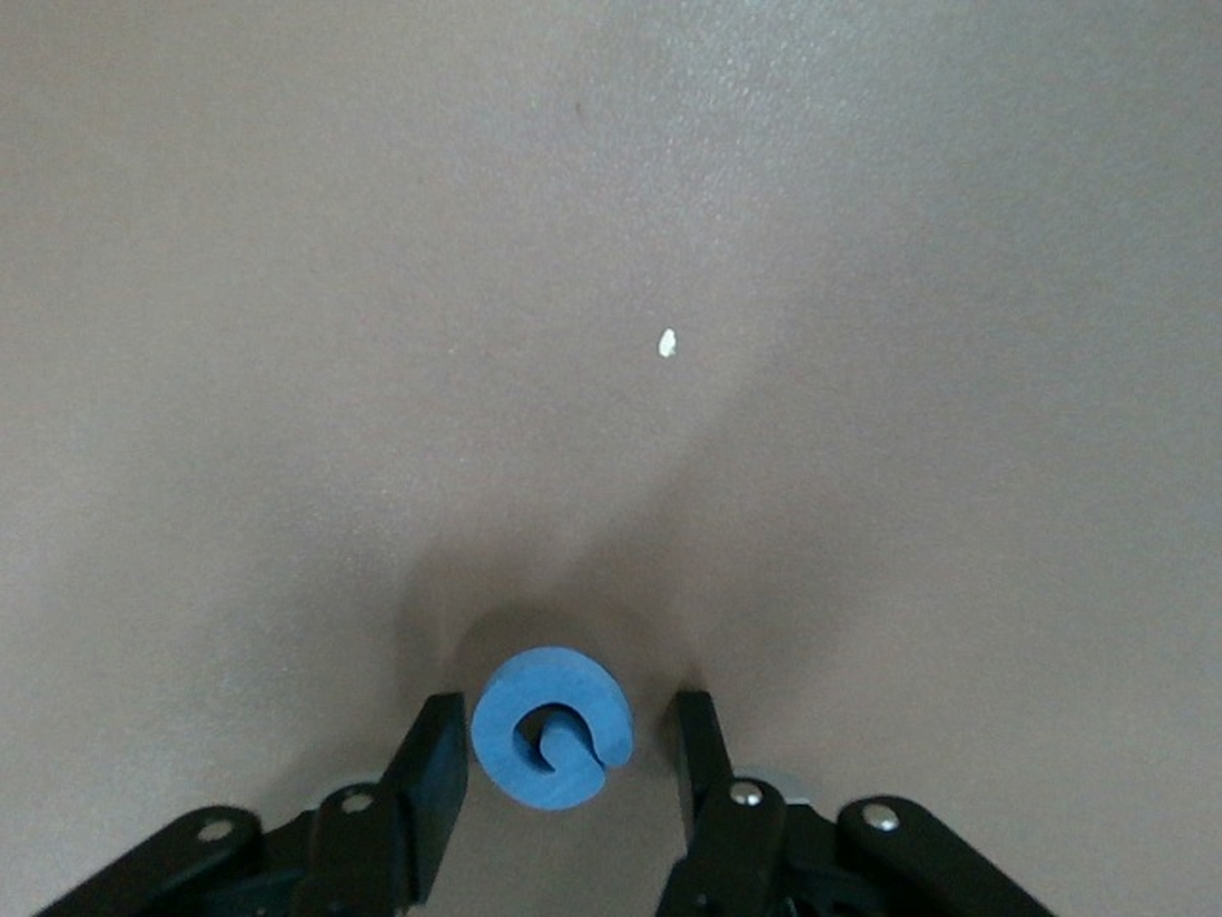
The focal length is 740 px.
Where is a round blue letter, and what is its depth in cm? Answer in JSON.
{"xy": [503, 738], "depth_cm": 15.1}
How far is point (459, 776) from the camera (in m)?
0.154
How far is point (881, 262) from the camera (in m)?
0.143
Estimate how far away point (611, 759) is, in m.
0.152
